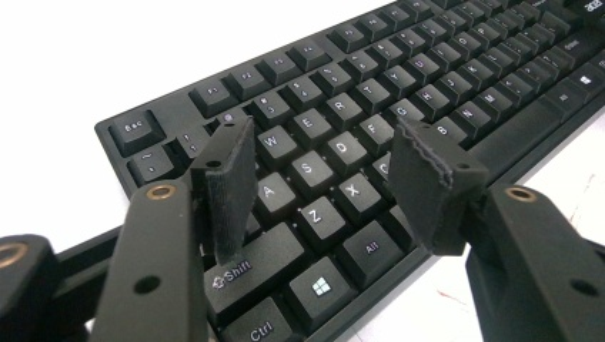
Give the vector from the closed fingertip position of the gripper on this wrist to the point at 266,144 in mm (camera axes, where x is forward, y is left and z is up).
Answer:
(24, 20, 7)

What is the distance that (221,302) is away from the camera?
100 millimetres

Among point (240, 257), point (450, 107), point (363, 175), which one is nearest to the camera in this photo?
point (240, 257)

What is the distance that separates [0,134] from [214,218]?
0.148 meters

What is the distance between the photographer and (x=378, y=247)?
11.5 centimetres

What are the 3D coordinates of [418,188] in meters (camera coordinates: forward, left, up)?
(0.086, -0.032, -0.005)

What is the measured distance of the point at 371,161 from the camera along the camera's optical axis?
138 mm

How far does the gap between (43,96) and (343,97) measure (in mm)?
158

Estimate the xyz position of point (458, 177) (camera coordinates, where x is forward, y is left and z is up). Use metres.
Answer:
(0.072, -0.036, -0.001)

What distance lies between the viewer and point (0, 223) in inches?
5.00

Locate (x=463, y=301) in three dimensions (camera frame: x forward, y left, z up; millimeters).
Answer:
(124, -65, -52)

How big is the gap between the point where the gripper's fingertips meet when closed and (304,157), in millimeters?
23

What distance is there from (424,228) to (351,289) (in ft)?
0.125

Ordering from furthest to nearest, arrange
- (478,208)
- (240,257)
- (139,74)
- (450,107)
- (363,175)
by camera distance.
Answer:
1. (139,74)
2. (450,107)
3. (363,175)
4. (240,257)
5. (478,208)

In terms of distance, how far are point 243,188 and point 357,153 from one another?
6.1 cm

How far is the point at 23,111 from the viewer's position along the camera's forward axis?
0.157m

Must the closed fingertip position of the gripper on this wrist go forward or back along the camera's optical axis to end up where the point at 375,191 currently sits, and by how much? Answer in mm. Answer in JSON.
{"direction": "forward", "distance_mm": 18}

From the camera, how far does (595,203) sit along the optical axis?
0.153m

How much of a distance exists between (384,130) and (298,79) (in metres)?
0.049

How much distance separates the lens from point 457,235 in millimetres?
78

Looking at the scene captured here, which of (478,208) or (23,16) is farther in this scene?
(23,16)

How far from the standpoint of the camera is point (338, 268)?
11.1 cm

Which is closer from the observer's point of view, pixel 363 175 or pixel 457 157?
pixel 457 157

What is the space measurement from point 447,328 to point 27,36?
27.3 cm

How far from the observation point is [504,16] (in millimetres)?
196

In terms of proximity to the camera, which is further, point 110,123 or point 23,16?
point 23,16

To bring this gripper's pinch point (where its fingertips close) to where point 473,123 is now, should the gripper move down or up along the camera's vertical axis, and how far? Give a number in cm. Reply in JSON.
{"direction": "up", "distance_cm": 1.8}
